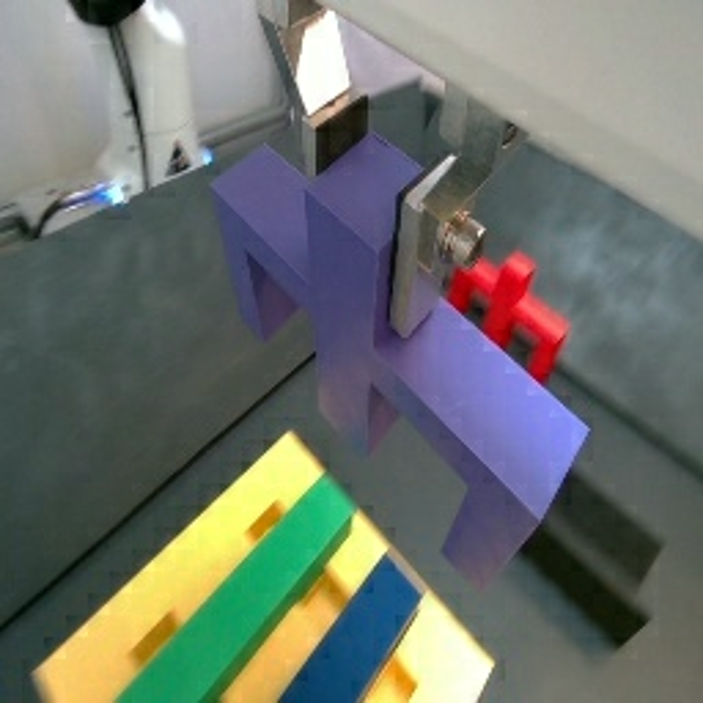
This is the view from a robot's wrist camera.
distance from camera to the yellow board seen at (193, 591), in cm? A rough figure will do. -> It's about 33cm away.
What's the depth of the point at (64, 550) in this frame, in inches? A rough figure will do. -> Maybe 15in.
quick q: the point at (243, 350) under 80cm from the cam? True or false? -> True.
